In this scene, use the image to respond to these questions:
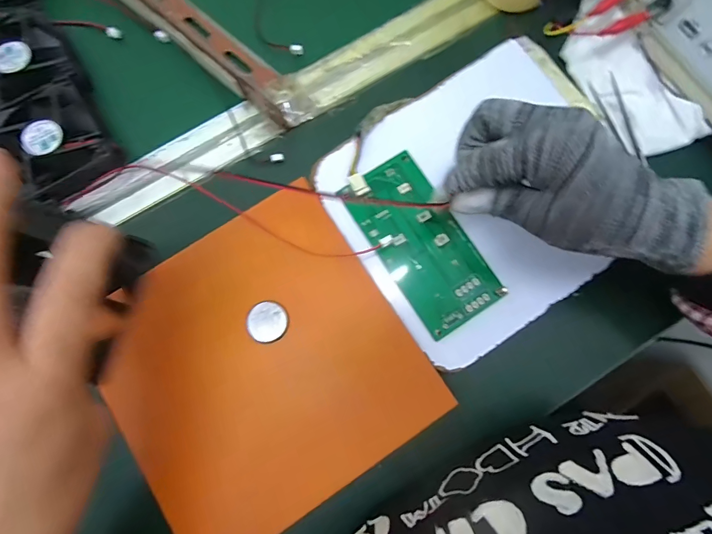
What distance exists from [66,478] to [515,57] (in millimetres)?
391

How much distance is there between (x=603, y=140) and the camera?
0.642 ft

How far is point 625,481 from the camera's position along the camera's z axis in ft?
0.616

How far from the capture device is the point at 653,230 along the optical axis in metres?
0.200

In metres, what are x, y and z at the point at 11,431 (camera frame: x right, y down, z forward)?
(-0.125, 0.060, 0.139)

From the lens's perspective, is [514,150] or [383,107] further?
[383,107]

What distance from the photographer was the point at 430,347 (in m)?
0.277

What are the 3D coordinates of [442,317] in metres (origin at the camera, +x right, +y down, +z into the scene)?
(0.063, 0.037, 0.279)

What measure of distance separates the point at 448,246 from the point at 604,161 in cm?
11.5

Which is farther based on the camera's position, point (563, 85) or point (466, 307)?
point (563, 85)

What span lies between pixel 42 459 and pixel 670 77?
0.475 metres

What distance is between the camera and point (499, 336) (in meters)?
0.279

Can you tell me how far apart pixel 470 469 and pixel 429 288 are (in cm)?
12.0

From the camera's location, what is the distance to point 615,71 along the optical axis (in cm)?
31.5

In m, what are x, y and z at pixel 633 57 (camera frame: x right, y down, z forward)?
(0.225, -0.170, 0.311)

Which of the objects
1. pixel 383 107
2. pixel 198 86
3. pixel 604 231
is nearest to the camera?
pixel 604 231

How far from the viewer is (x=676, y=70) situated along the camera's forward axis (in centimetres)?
31.2

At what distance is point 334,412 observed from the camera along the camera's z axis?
268 mm

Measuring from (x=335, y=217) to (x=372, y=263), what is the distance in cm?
4.6

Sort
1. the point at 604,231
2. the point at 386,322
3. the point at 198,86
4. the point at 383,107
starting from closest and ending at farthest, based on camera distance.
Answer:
the point at 604,231
the point at 386,322
the point at 383,107
the point at 198,86

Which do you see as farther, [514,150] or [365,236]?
[365,236]

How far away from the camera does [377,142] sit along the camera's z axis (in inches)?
11.91

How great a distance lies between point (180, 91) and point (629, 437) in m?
0.457
